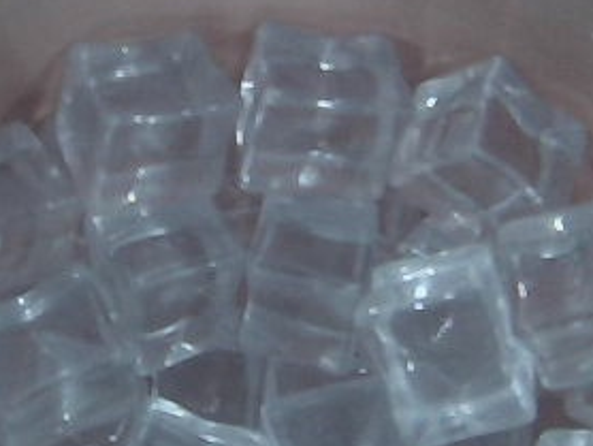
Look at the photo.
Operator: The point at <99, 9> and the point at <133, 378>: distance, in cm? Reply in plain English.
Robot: Going straight from the point at <99, 9> to the point at <133, 378> covers 6.1 centimeters.
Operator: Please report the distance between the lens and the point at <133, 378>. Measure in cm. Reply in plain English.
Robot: From the viewpoint of this photo, the point at <133, 378> is 16.4 centimeters away.
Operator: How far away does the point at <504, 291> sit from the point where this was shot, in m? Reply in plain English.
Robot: Looking through the camera, the point at <504, 291> is about 0.159 meters away.
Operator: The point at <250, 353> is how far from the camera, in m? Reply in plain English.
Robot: Relative to the camera, the point at <250, 353> sits at a depth of 0.170 meters.
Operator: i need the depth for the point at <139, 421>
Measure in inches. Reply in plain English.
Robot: In this image, the depth of the point at <139, 421> is roughly 6.4 inches.
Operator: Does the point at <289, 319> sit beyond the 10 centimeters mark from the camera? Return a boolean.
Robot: true
